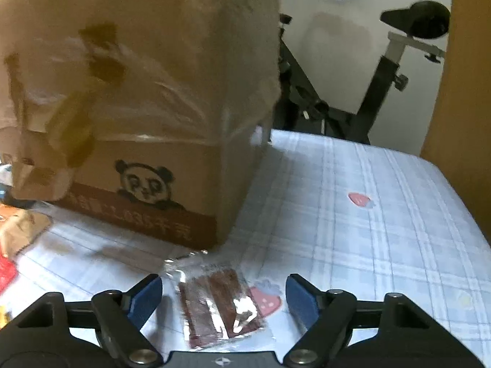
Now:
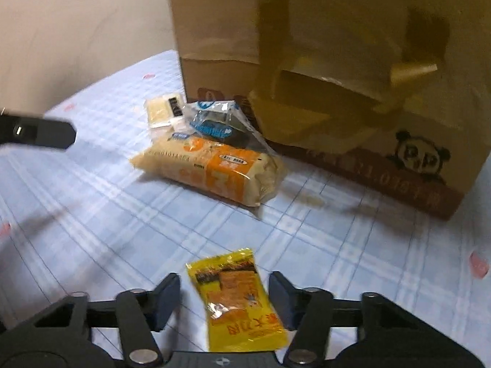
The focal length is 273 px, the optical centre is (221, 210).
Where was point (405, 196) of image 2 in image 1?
[154, 231]
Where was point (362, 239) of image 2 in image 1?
[91, 282]
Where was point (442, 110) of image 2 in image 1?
[135, 126]
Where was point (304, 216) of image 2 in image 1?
[49, 263]
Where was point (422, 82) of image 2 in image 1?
[69, 108]
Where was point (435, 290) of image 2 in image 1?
[167, 337]
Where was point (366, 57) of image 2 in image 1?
[65, 98]
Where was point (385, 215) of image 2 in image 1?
[129, 255]
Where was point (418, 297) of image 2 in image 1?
hidden
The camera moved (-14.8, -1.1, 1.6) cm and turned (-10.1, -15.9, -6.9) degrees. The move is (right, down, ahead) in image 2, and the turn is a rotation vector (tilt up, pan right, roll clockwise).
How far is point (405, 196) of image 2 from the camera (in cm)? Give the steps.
Match in image 1: (154, 231)
Lens distortion: too large to triangulate
Estimated depth ≈ 19.2 cm
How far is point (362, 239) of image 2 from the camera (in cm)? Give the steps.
Match in image 1: (91, 282)
Lens distortion: too large to triangulate
Estimated depth ≈ 18.2 cm
